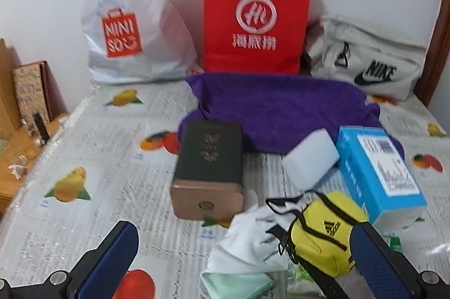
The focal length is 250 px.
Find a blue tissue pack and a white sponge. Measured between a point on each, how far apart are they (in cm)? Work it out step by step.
Blue tissue pack: pixel (380, 182), depth ≈ 29.0 cm
White sponge: pixel (313, 156), depth ≈ 33.6 cm
Offset in the image plane ≈ 8.6 cm
Depth offset = 33.6 - 29.0 = 4.6 cm
Total distance = √(offset in the image plane² + depth offset²) = √(8.6² + 4.6²) = 9.8 cm
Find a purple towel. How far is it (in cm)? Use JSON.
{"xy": [277, 109], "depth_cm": 48.3}
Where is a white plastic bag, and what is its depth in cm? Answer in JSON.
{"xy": [137, 35], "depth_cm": 42.6}
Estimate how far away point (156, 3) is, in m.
0.398
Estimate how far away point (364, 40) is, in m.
0.518
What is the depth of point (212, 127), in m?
0.335
